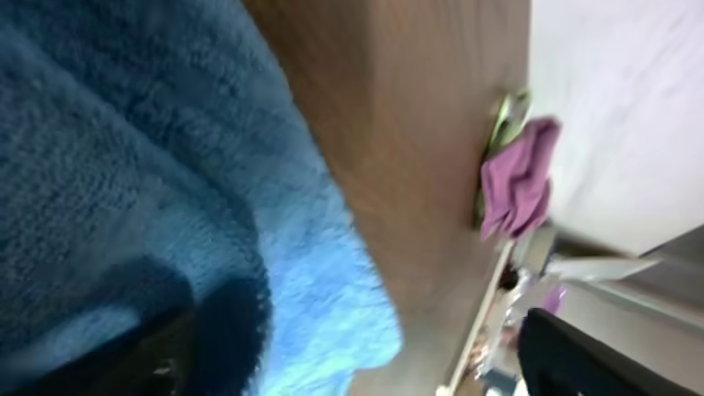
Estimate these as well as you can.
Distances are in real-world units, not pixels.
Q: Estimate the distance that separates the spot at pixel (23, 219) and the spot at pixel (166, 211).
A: ~2.5 cm
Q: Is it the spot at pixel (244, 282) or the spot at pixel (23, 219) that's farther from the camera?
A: the spot at pixel (244, 282)
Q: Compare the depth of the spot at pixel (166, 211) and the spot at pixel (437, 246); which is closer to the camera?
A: the spot at pixel (166, 211)
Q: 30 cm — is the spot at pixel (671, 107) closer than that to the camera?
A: no
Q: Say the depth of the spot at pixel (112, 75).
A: ~7.0 cm
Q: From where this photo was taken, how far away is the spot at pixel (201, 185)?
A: ~8.9 cm
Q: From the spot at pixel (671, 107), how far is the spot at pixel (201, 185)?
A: ~62.6 cm
